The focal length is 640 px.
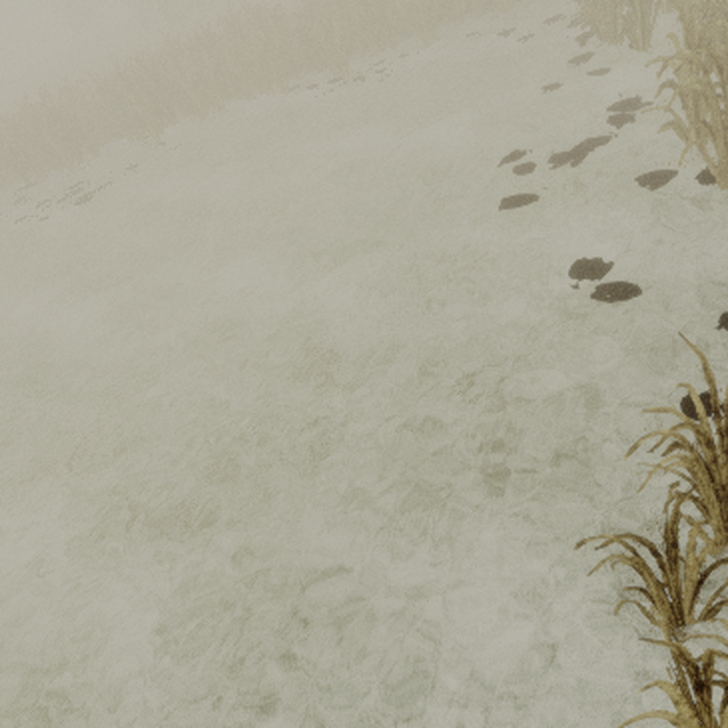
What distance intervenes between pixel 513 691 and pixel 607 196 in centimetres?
704

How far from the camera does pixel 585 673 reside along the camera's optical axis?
408cm

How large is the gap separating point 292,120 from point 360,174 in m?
5.23

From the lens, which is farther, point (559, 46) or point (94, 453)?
point (559, 46)

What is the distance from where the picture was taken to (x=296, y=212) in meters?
12.5

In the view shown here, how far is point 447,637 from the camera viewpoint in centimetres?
465

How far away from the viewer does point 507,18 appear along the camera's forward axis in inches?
691

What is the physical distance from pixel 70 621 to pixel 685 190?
8750mm

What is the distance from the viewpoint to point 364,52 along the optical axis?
65.4 ft

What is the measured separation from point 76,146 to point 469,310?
1753cm

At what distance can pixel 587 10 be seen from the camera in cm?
1312

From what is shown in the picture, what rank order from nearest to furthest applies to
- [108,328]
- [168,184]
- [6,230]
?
[108,328]
[168,184]
[6,230]

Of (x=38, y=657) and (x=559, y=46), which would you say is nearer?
(x=38, y=657)

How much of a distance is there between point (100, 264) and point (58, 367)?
3847mm

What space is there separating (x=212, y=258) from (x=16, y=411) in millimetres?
4340

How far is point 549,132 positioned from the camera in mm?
11449

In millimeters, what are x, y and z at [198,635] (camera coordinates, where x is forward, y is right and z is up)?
(5426, -1499, -2454)

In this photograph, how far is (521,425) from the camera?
6.22 meters

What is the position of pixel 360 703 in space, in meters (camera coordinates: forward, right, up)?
(4.43, -0.03, -2.54)

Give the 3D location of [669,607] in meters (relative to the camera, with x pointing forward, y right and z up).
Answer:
(3.64, 1.82, -1.46)

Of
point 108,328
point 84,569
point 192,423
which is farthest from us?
point 108,328

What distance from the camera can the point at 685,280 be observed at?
23.1ft

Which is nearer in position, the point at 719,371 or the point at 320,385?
the point at 719,371
